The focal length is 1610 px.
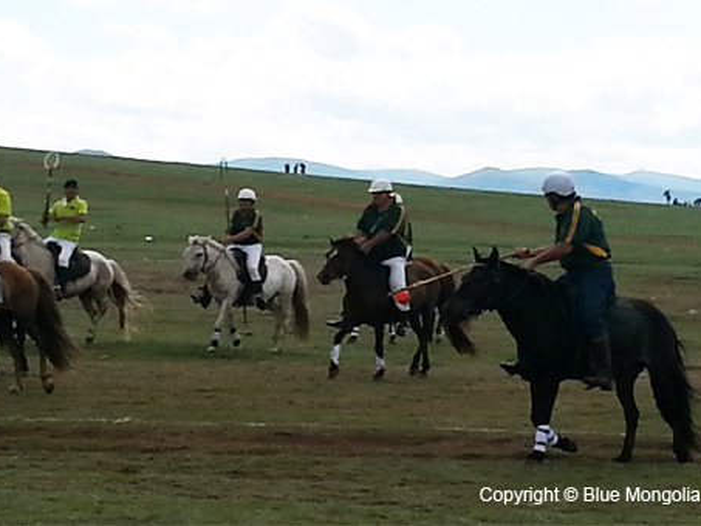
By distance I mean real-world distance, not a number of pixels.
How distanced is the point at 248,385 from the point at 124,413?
319 cm

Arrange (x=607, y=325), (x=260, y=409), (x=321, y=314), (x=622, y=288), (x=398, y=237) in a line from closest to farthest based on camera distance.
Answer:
1. (x=607, y=325)
2. (x=260, y=409)
3. (x=398, y=237)
4. (x=321, y=314)
5. (x=622, y=288)

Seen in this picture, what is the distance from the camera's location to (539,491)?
1315cm

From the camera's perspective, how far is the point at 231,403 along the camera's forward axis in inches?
737

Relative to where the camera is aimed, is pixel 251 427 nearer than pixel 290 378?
Yes

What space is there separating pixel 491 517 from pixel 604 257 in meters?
3.49

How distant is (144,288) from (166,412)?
15.9 meters

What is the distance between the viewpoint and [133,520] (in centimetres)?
1144

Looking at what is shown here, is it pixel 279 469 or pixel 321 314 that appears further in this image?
pixel 321 314

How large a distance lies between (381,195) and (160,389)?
13.1 feet

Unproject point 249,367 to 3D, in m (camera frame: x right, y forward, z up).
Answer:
(-1.41, 22.64, -1.47)

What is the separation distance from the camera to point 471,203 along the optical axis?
237 feet

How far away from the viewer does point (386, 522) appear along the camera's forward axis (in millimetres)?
11650

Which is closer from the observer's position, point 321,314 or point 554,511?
point 554,511

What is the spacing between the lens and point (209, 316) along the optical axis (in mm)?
30087

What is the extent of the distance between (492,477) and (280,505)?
2.34 meters

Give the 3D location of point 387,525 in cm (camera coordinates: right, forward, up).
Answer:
(26, 1153, -187)

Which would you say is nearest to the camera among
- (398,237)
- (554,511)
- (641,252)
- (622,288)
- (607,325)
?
(554,511)

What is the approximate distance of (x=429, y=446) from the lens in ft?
51.7

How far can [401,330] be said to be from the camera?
27.7 metres

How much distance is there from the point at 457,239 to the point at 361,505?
40.4 m

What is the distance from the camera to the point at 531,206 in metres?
72.1

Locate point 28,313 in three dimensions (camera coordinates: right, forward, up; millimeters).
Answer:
(-3803, 18978, -594)
